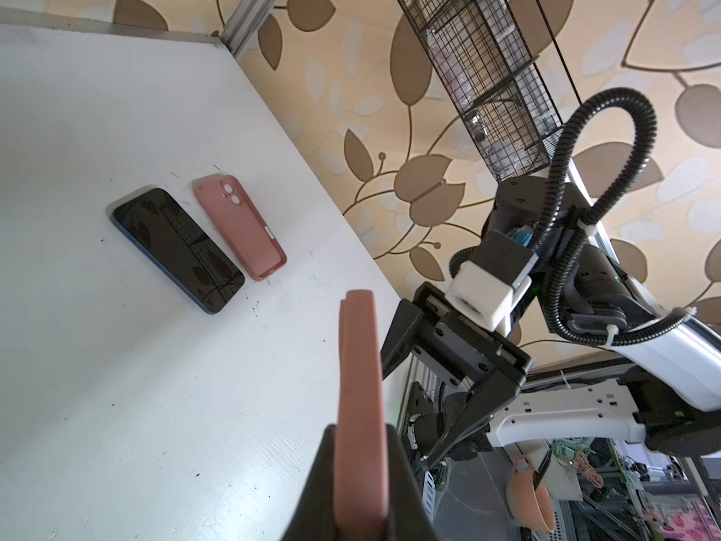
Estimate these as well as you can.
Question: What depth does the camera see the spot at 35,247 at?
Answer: 26.5 centimetres

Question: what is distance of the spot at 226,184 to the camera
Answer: 45.4 centimetres

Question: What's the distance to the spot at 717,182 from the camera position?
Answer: 50.4 centimetres

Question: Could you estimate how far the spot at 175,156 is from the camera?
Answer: 41.0 centimetres

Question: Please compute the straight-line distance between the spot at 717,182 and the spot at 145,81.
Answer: 90.7 centimetres

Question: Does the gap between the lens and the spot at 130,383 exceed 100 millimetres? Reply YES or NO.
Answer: YES

